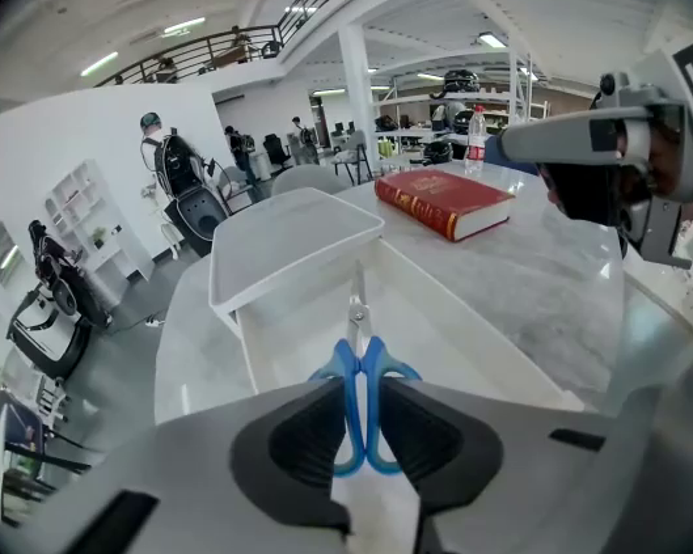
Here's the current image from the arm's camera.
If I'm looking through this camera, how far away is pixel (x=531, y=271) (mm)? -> ~220 mm
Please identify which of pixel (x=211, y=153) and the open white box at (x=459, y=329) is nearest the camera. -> the open white box at (x=459, y=329)
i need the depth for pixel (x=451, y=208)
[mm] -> ~289 mm
